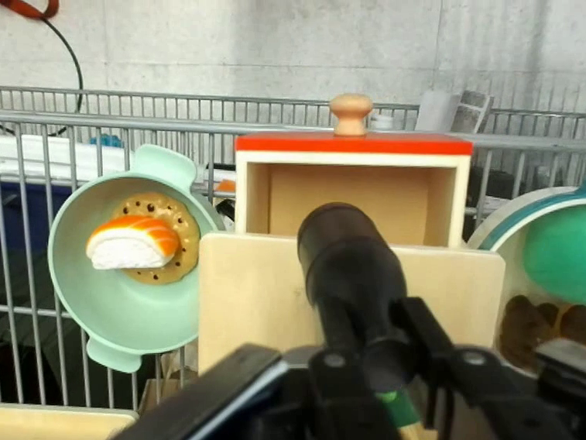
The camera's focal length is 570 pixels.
The longest measurement of the orange-and-white chunk is around 58 mm.
To fit around the orange-and-white chunk, the fingers should spread 34 mm.
Seen from the camera, the orange-and-white chunk lies at a depth of 357 mm.
